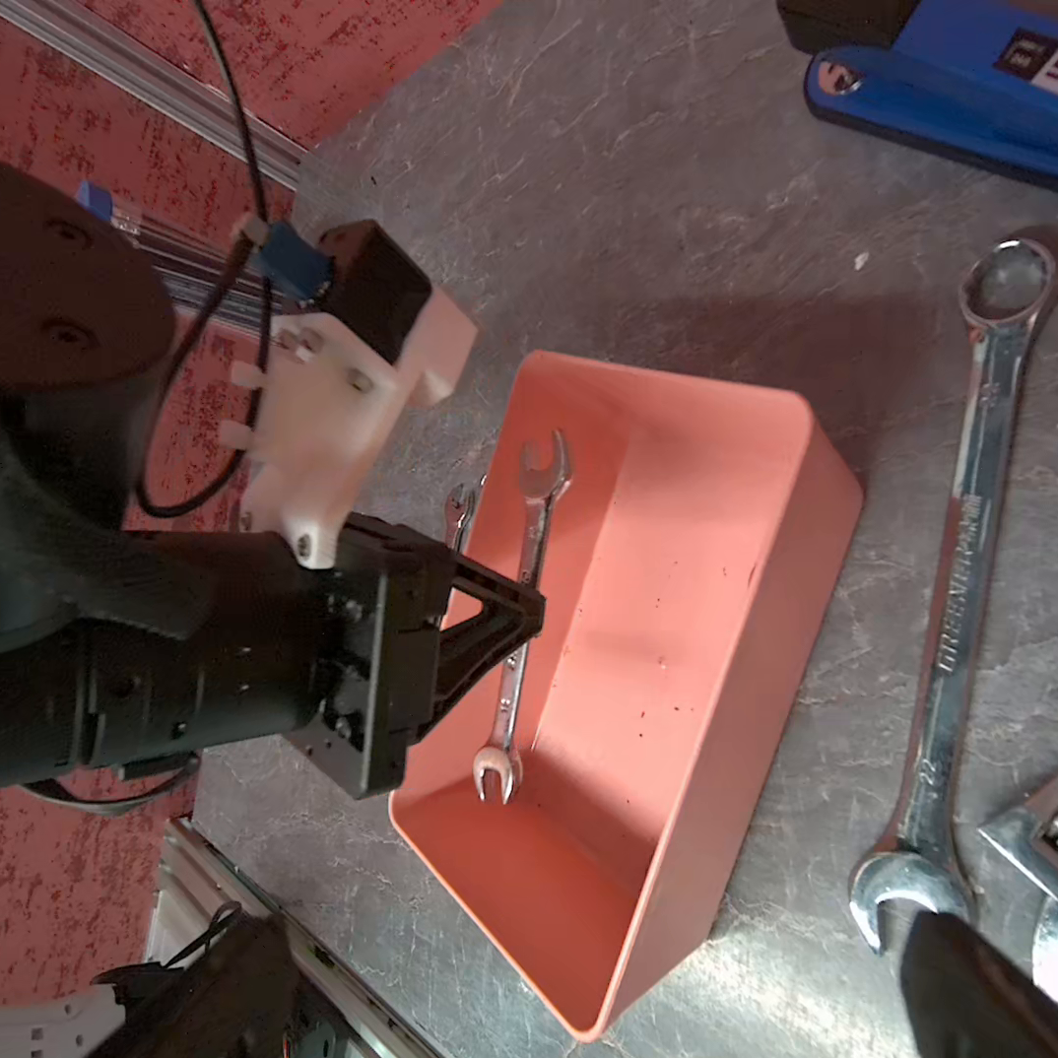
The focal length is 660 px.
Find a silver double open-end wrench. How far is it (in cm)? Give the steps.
Position in the image: (1008, 289)
Opposite edges: (911, 902), (998, 244)
Span in pixels = √((998 - 911)² + (902 - 244)²) = 664 px
Real span ≈ 24.3 cm
Depth = focal length × real span / span in pixels = 660 × 24.3 / 664 = 24.2 cm
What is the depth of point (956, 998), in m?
0.084
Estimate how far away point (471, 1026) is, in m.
0.401
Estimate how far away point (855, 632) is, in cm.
28.4
